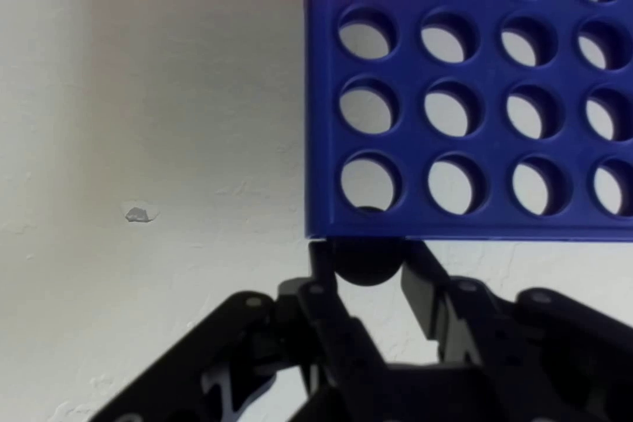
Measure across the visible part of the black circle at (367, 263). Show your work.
Real size ≈ 1.9 cm
Edge pixels: (367, 238), (367, 286)
Apparent size = 286 − 238 = 48 px
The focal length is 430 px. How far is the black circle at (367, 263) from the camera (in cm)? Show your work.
Distance from the camera = focal length × real size / apparent size = 430 × 1.9 / 48 = 17.0 cm
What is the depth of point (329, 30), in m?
0.18
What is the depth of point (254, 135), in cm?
26.6
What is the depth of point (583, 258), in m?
0.34
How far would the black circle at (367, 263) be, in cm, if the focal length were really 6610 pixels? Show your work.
Distance from the camera = focal length × real size / apparent size = 6610 × 1.9 / 48 = 261.6 cm
